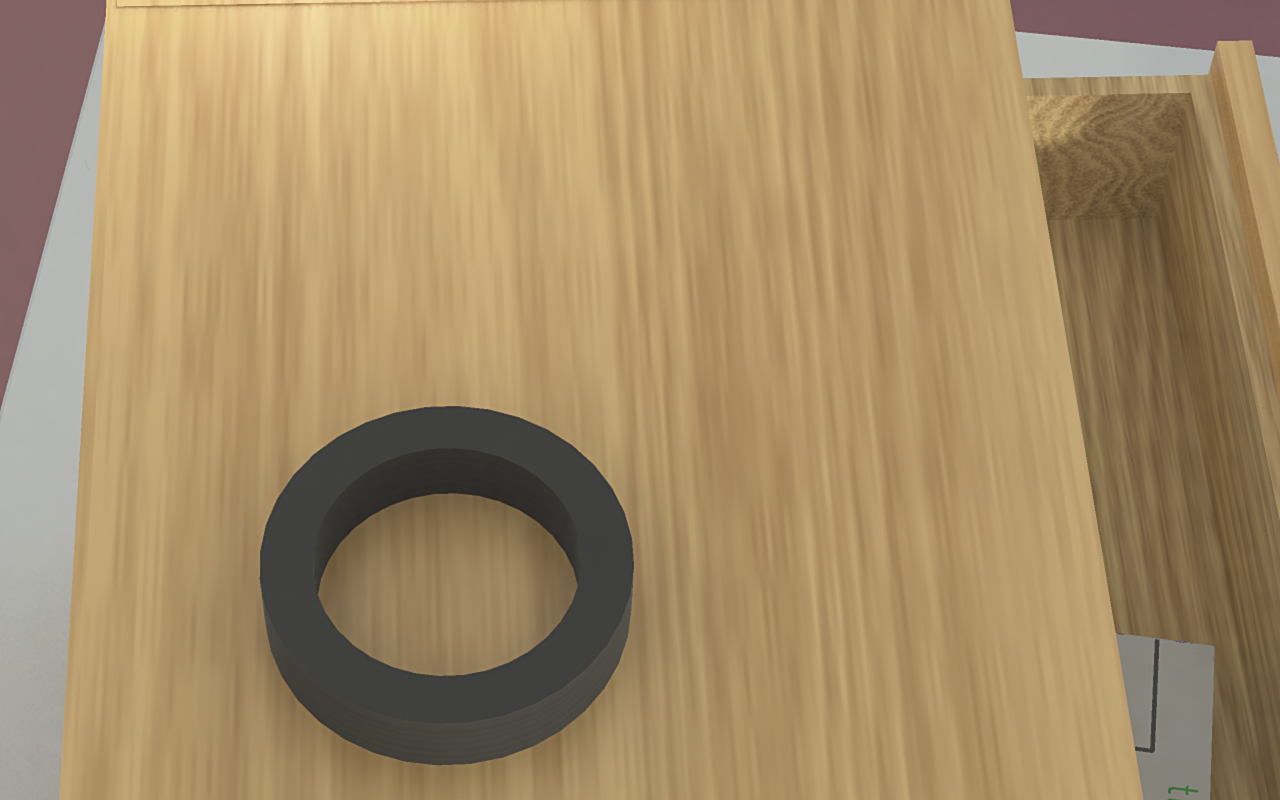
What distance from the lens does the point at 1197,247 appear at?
104.9 cm

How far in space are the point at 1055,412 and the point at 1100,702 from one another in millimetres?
101

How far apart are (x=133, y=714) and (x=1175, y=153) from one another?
17.02 inches

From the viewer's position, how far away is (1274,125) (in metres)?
1.438

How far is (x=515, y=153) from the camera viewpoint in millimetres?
983

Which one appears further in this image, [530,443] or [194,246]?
[194,246]

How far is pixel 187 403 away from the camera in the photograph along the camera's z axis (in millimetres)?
923

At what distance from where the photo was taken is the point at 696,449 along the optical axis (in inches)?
36.21

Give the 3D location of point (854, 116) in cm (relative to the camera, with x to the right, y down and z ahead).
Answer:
(7.0, -9.2, 99.7)

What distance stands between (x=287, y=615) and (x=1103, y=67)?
28.14 inches

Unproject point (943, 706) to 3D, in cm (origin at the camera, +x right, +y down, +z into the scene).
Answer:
(8.7, 8.7, 87.2)

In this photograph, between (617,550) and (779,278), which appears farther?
(779,278)

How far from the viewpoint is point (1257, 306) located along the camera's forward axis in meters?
1.000

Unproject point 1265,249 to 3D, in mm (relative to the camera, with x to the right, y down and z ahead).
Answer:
(203, -49, 994)

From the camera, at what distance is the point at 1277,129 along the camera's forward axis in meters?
1.437

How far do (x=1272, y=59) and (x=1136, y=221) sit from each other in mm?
387

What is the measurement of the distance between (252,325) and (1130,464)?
309mm

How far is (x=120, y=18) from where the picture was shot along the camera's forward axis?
1011mm

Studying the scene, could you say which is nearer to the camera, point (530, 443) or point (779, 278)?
point (530, 443)

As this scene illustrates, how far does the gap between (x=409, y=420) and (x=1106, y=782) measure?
0.739 feet

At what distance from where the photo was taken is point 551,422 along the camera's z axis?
0.924 meters
